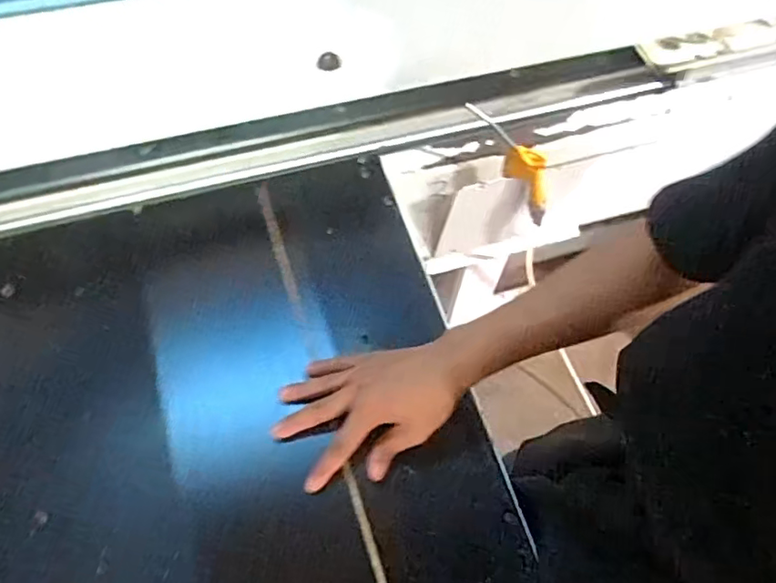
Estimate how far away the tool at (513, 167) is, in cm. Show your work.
Edges: (465, 102), (541, 223)
True size parallel to the image plane ≈ 18.5 cm
Size in pixels = √((541 - 465)² + (223 - 102)²) = 143 px
Focal length ≈ 580 px
Depth = focal length · true size / size in pixels = 580 · 18.5 / 143 = 75.0 cm
